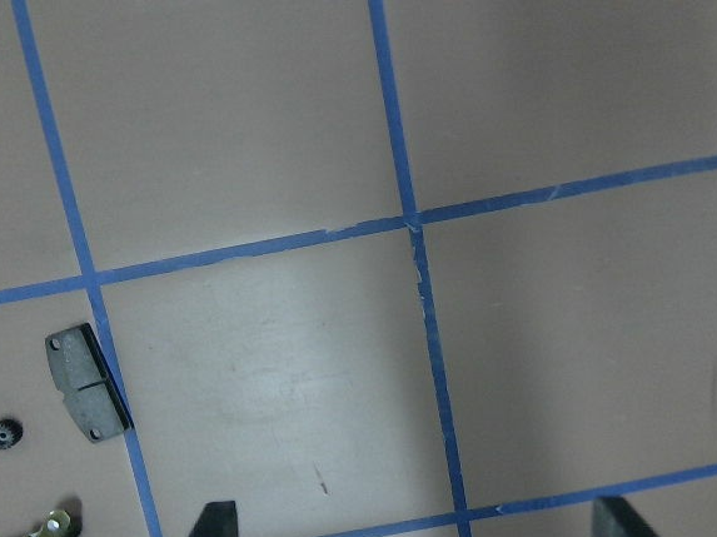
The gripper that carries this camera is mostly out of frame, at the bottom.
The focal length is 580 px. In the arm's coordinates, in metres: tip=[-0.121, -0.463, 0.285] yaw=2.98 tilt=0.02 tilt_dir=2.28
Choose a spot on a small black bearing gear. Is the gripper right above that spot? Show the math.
Small black bearing gear: pixel (5, 432)
Where the gripper would land: (379, 332)
Gap right in the picture ~ -0.287 m
Gap up in the picture ~ -0.070 m
Picture right, in the arm's axes = (cos(yaw), sin(yaw)) = (cos(2.98), sin(2.98)) = (-0.987, 0.161)
Picture up, in the arm's axes = (-sin(yaw), cos(yaw)) = (-0.161, -0.987)
Move = gap right * picture right + gap up * picture up = -0.287 * (-0.987, 0.161) + (-0.070) * (-0.161, -0.987) = (0.295, 0.023) m
Goal = tip + move = (-0.121, -0.463) + (0.295, 0.023) = (0.174, -0.440) m
Distance to move = sqrt(0.295**2 + 0.023**2) = 0.296 m
Lined up (within 0.02 m)? 0.296 >= 0.02, so no
